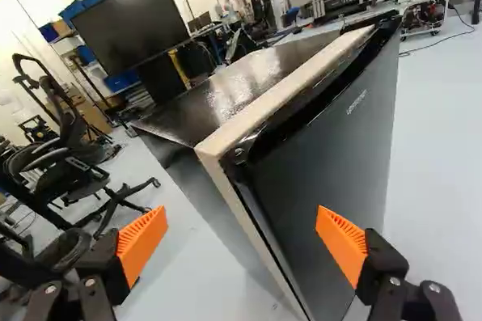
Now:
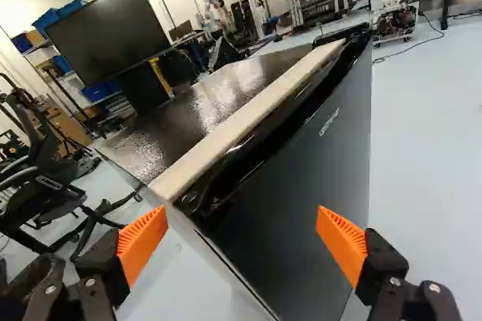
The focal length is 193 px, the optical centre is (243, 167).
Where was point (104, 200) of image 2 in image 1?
[125, 185]
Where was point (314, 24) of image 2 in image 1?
[336, 16]
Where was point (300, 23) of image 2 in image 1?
[321, 14]
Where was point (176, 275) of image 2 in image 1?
[192, 256]
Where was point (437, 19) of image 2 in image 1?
[468, 13]
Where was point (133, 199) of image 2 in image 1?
[151, 184]
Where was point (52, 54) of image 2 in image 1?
[77, 44]
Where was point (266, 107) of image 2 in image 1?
[297, 85]
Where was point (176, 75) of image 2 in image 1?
[194, 67]
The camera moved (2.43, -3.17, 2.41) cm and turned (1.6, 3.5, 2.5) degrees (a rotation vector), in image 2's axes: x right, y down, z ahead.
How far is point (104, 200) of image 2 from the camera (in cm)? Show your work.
Same point in image 1: (125, 185)
Lens distortion: small
Without the rotation = (125, 185) rotated by (-1.6, -3.5, -2.5) degrees = (109, 197)
Parallax in x = 109 − 104 = 5 px, too small to triangulate
Estimated depth ≈ 182.2 cm
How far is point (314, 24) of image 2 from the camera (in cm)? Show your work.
Same point in image 1: (336, 16)
Lens distortion: small
Without the rotation = (336, 16) rotated by (-1.6, -3.5, -2.5) degrees = (314, 25)
Parallax in y = 25 − 24 = 1 px, too small to triangulate
Estimated depth ≈ 524.1 cm
